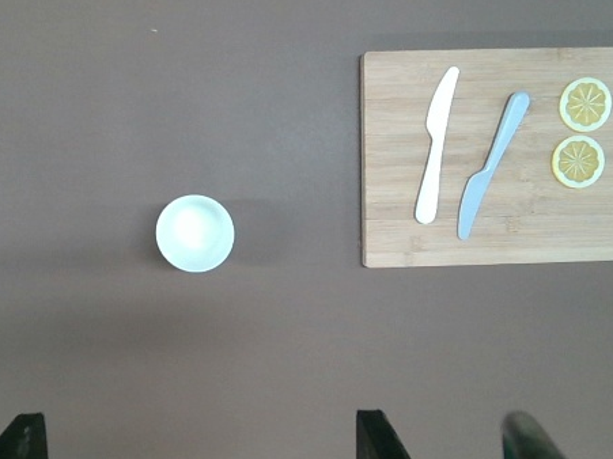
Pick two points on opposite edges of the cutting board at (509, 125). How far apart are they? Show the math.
Actual size ≈ 23.8 cm
Edge pixels: (508, 49), (512, 262)
Size in pixels = √((512 − 508)² + (262 − 49)²) = 213 px
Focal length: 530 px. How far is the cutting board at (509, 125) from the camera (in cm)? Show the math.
Distance = focal length × actual size / size in pixels = 530 × 23.8 / 213 = 59.2 cm
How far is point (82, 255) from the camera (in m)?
0.597
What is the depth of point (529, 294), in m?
0.612
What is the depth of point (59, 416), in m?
0.612
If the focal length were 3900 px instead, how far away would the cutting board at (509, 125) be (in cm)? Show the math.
Distance = focal length × actual size / size in pixels = 3900 × 23.8 / 213 = 435.8 cm
